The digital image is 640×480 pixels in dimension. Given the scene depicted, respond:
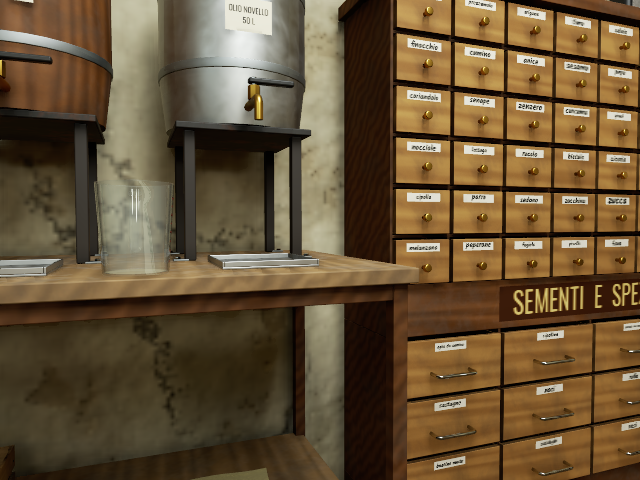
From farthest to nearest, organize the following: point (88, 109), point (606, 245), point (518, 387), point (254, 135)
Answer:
point (606, 245), point (518, 387), point (254, 135), point (88, 109)

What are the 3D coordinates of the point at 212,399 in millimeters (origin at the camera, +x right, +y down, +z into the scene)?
(-309, 459, 1412)

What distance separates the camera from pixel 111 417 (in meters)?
1.318

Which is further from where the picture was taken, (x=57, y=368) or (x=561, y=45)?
(x=561, y=45)

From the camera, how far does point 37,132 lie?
1.073 meters

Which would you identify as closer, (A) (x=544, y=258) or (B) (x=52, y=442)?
(B) (x=52, y=442)

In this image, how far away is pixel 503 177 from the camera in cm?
137.6

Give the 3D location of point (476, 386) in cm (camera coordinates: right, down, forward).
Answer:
(43.2, 40.4, 135.3)

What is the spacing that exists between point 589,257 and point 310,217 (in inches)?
33.61

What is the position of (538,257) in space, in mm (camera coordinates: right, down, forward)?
(630, 50, 1415)

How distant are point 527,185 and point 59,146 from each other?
1.265 meters

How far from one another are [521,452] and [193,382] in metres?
0.964

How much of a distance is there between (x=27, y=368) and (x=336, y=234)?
911 mm

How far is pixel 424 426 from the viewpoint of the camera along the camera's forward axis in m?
1.298

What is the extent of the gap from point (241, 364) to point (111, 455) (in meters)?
0.412

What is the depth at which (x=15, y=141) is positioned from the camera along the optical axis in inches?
48.01

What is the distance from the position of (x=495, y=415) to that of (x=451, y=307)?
0.342 metres

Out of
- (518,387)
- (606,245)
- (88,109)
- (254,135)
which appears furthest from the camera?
(606,245)

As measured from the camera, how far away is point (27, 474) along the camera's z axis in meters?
1.253

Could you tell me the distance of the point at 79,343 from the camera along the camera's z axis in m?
1.285

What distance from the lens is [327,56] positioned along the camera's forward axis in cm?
150.1

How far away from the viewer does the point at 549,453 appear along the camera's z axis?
1454 mm

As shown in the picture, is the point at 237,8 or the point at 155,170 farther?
the point at 155,170
